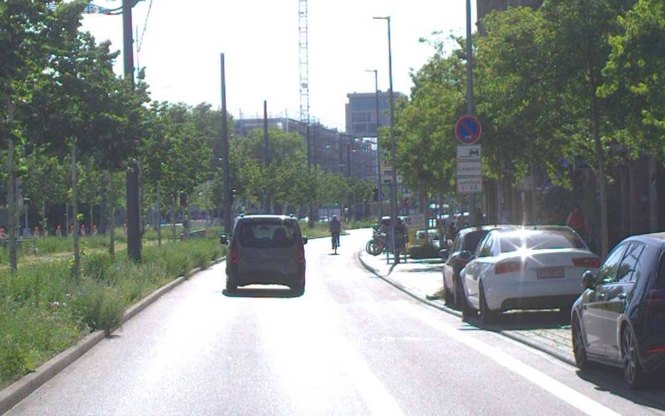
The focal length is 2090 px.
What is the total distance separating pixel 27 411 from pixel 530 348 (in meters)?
9.63

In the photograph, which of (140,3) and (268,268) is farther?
(140,3)

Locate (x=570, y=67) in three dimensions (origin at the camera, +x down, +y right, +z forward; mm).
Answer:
(-2629, 4491, 39476)

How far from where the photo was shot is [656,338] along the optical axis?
18.8 metres

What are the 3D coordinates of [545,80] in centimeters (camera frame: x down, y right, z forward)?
(-239, 404, 3968)

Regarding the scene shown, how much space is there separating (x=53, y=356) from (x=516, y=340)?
699 centimetres

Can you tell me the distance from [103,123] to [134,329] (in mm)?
10961

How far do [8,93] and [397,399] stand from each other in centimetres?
1202

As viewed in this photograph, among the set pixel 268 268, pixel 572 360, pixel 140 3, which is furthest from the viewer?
pixel 140 3

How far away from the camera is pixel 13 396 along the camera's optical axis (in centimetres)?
1686

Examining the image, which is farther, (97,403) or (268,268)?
(268,268)

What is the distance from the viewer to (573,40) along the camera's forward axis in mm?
38119

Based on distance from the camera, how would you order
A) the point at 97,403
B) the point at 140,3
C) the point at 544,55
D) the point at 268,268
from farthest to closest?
the point at 140,3
the point at 268,268
the point at 544,55
the point at 97,403

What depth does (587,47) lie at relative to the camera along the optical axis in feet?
126

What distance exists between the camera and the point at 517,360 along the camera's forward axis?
23.3 meters

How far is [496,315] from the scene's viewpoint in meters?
33.2

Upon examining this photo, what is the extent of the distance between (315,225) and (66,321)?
23.0m

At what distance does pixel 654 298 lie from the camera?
749 inches

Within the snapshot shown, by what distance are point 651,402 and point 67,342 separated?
8442mm

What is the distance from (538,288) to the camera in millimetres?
30890

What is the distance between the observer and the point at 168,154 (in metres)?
59.4

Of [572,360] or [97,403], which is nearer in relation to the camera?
[97,403]

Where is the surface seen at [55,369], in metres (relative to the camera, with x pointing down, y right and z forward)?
(1.54, -2.66, 19.97)
